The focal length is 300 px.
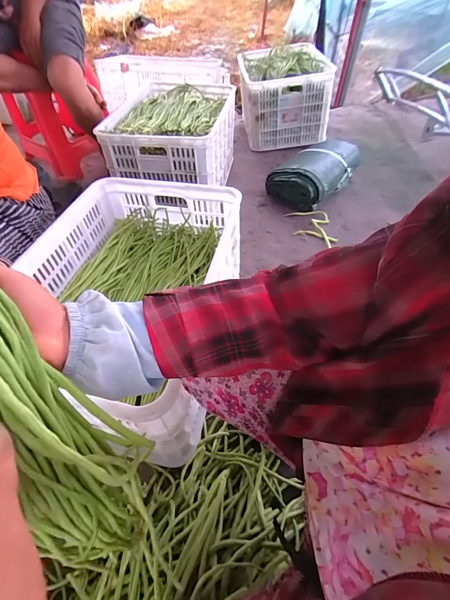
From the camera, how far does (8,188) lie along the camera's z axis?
731 millimetres

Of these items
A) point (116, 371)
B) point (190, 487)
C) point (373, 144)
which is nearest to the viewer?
point (116, 371)

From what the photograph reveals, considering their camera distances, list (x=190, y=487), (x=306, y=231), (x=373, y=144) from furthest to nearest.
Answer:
1. (x=373, y=144)
2. (x=306, y=231)
3. (x=190, y=487)

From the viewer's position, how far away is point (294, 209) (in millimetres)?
1220

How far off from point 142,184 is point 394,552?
86.2 centimetres

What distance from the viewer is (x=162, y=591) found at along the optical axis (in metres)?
0.439

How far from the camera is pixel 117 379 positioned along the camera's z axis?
278 millimetres

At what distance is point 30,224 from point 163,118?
2.230 ft

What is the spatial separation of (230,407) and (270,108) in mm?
1539

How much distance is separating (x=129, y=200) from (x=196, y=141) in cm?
31.6

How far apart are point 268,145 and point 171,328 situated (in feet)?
5.265

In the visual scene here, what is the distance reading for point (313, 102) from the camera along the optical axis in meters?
1.478

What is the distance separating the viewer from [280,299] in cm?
29.6

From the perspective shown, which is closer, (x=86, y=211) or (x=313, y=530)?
(x=313, y=530)

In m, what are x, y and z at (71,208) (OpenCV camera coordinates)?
(-0.382, -0.226, 0.749)

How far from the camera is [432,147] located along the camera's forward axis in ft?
4.828

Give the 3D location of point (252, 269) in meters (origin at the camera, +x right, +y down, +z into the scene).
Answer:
(0.102, -0.113, 1.107)

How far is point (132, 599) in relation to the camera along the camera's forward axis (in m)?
0.457

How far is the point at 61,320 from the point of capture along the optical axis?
26.2cm

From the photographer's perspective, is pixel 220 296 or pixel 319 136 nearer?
pixel 220 296

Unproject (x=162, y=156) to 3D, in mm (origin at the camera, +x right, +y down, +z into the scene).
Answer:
(-216, -490, 1034)

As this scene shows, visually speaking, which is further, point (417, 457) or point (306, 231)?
point (306, 231)

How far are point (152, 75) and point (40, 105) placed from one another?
1.859 ft
